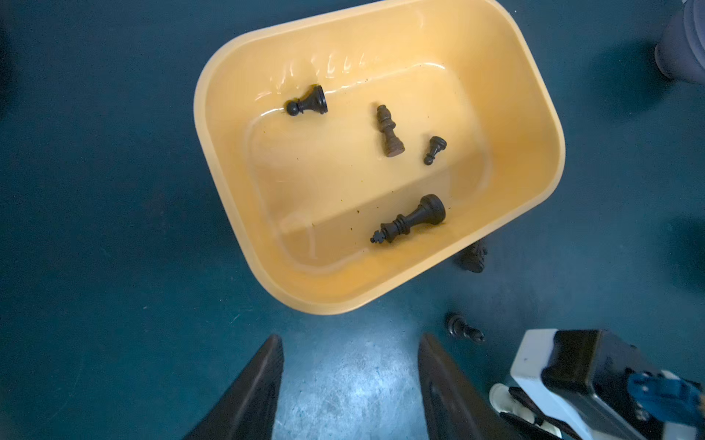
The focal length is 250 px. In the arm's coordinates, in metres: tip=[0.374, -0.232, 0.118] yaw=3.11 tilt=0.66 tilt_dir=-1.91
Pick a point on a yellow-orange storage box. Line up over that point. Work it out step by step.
Yellow-orange storage box: pixel (214, 125)
Spot straight below the gripper: (319, 303)
Offset right in the picture ≈ -0.068 m
Offset up in the picture ≈ 0.104 m
Picture right, in the arm's axes = (cos(yaw), sin(yaw)) = (cos(3.11), sin(3.11)) = (-1.000, 0.032)
Picture up, in the arm's axes = (-sin(yaw), cos(yaw)) = (-0.032, -1.000)
Move = offset right · picture right + offset up · picture up = -0.068 · (-1.000, 0.032) + 0.104 · (-0.032, -1.000) = (0.065, -0.106) m
Goal = tip + move = (0.374, -0.232) + (0.065, -0.106) = (0.439, -0.338) m
Length of the move = √(0.065² + (-0.106)²) = 0.124 m
Lined up before the move (within 0.02 m)? 0.124 ≥ 0.02, so no
